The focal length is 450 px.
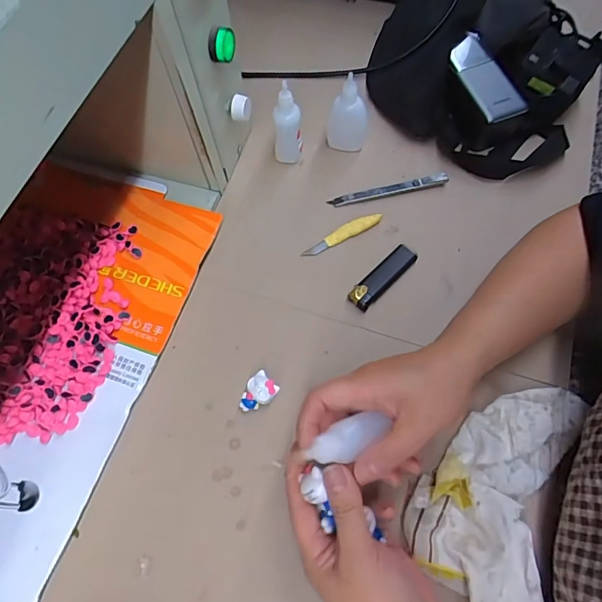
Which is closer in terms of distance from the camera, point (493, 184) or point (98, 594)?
point (98, 594)

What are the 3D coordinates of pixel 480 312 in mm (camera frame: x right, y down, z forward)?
(137, 9, 348)

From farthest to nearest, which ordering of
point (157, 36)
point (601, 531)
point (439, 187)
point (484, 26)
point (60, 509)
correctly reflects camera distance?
point (484, 26), point (439, 187), point (60, 509), point (157, 36), point (601, 531)

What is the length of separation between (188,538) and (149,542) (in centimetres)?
3.0

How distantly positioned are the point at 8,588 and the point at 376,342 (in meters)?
0.350

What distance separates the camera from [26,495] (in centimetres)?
37.5

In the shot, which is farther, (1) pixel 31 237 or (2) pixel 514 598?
(1) pixel 31 237

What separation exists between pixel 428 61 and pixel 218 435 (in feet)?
1.646

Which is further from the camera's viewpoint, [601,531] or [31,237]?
[31,237]

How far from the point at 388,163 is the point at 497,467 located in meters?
0.339

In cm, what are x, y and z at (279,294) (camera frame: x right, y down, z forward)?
(-2.2, -0.7, 45.3)

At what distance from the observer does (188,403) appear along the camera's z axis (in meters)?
0.409

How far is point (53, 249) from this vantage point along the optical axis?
452 mm

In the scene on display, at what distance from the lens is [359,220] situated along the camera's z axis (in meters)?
0.475

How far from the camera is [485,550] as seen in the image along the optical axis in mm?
338

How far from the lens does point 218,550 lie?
363 mm

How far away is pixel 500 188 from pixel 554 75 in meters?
0.144

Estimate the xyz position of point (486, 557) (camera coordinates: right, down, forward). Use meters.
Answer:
(0.135, 0.186, 0.335)

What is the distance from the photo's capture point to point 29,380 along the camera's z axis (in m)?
0.408

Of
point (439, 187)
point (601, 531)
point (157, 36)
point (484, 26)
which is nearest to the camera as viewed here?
point (601, 531)

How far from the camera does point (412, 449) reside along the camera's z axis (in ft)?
0.947

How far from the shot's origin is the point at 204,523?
1.218ft

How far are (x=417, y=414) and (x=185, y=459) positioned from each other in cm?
20.9
